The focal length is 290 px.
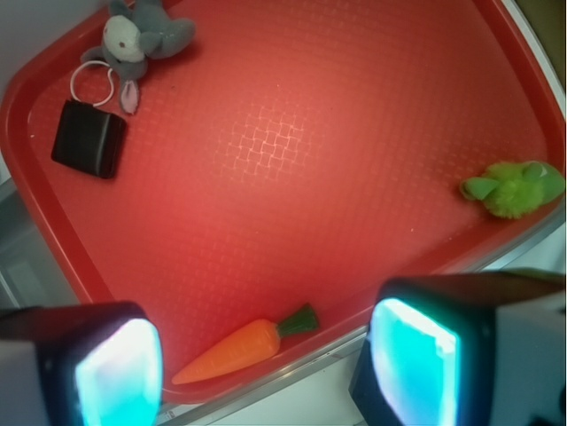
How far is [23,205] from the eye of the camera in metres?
0.229

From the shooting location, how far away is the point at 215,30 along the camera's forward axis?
0.707ft

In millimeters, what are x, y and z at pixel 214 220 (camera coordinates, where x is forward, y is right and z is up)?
(225, -42, -2)

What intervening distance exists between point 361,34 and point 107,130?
200mm

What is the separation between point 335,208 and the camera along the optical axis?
0.735ft

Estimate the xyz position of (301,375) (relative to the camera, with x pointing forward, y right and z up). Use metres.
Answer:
(0.229, 0.026, -0.126)

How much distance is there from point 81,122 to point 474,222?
304 mm

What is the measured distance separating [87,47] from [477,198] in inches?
12.25

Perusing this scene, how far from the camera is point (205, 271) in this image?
0.747 feet

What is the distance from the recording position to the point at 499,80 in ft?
0.711

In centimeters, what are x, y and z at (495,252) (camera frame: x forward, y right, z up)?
(21.4, 17.4, -2.7)

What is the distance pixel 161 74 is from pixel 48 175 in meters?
0.122

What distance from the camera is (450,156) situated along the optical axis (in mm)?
221

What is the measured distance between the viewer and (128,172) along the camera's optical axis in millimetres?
223

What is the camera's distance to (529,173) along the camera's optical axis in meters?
0.187

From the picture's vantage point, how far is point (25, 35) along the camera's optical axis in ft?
0.611

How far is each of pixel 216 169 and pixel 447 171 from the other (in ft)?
0.587

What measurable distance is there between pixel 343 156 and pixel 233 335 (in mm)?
158
